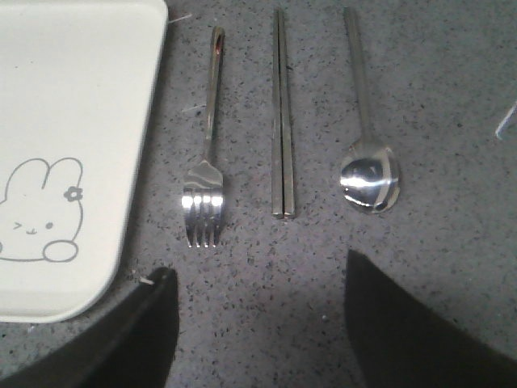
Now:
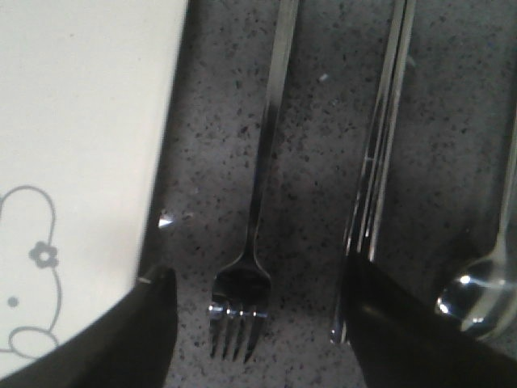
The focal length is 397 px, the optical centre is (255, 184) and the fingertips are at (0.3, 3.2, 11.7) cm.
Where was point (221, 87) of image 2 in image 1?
[183, 96]
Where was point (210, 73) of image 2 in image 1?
[176, 91]
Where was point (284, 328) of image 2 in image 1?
[241, 219]
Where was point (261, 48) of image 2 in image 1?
[204, 76]
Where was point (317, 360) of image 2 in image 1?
[269, 237]
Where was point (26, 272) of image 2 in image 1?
[60, 205]
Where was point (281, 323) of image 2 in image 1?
[238, 216]
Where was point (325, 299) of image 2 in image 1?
[266, 196]
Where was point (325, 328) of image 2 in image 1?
[270, 214]
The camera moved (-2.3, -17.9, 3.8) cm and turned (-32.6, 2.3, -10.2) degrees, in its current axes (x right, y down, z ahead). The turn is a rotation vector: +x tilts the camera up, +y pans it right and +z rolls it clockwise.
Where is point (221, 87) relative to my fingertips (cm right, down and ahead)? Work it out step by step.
Match in image 1: (183, 96)
Lens distortion: small
With the camera's turn undone = (183, 96) rotated by (32.6, -2.3, 10.2) degrees = (184, -237)
Parallax in y = -237 - 87 = -324 px
Pixels from centre = -237 - 184 = -421 px
Depth = (focal length * move down - pixels from centre * move ahead) / parallax = (397 * (-17.9) - (-421) * 3.8) / (-324) = (-7106.3 - (-1599.8)) / (-324) = -5506.5 / (-324) = 17.0 cm
Right of the camera = (x - centre x) * depth / focal length = (221 - 255) * 17.0 / 397 = -1.5 cm
Down from the camera = (y - centre y) * depth / focal length = (87 - 184) * 17.0 / 397 = -4.2 cm
Offset = (right, down, depth) - fingertips = (-1.5, -4.2, 17.0) - (0.3, 3.2, 11.7) = (-1.8, -7.4, 5.3) cm
Between the fingers? no
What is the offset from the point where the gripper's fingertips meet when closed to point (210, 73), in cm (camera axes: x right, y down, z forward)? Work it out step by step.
Match in image 1: (176, 91)
Lens distortion: small
With the camera's turn undone = (176, 91) rotated by (32.6, -2.3, 10.2) degrees = (174, -249)
Parallax in y = -249 - 73 = -322 px
Pixels from centre = -249 - 184 = -433 px
Depth = (focal length * move down - pixels from centre * move ahead) / parallax = (397 * (-17.9) - (-433) * 3.8) / (-322) = (-7106.3 - (-1645.4)) / (-322) = -5460.9 / (-322) = 17.0 cm
Right of the camera = (x - centre x) * depth / focal length = (210 - 255) * 17.0 / 397 = -1.9 cm
Down from the camera = (y - centre y) * depth / focal length = (73 - 184) * 17.0 / 397 = -4.8 cm
Offset = (right, down, depth) - fingertips = (-1.9, -4.8, 17.0) - (0.3, 3.2, 11.7) = (-2.2, -8.0, 5.3) cm
Between the fingers? no
